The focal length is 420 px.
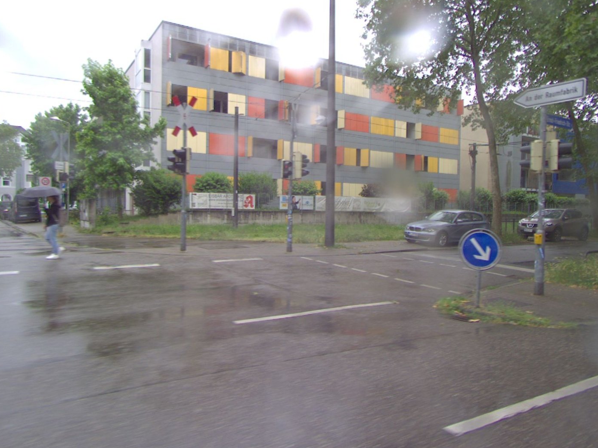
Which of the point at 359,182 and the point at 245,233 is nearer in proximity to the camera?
the point at 245,233

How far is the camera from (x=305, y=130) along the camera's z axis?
32406mm

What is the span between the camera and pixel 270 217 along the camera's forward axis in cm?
2564

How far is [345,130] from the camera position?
34676 mm

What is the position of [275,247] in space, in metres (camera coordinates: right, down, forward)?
(-0.78, 0.75, 14.11)

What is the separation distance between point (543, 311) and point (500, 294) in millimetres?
640

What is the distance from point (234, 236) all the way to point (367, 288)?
409 inches

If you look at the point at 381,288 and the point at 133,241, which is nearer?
the point at 381,288

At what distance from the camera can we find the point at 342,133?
3440 centimetres

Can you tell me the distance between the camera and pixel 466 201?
123 ft

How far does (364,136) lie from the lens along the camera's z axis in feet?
117

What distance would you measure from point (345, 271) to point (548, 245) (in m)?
4.42

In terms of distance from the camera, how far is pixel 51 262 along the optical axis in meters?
10.5

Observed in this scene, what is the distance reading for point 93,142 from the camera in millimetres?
21861

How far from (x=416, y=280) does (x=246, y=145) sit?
23596 mm

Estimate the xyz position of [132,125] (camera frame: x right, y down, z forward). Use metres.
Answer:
(-8.50, -4.85, 21.09)

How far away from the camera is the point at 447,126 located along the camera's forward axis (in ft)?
136

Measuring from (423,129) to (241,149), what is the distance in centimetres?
1880

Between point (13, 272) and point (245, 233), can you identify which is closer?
point (13, 272)

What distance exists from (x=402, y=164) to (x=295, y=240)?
24.6 meters

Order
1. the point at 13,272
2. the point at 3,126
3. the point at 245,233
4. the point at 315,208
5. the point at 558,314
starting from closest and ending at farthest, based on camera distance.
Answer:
1. the point at 558,314
2. the point at 13,272
3. the point at 245,233
4. the point at 315,208
5. the point at 3,126

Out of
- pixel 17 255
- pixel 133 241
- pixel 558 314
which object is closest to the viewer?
pixel 558 314

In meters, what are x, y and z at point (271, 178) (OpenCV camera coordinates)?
(-1.80, -2.81, 27.27)
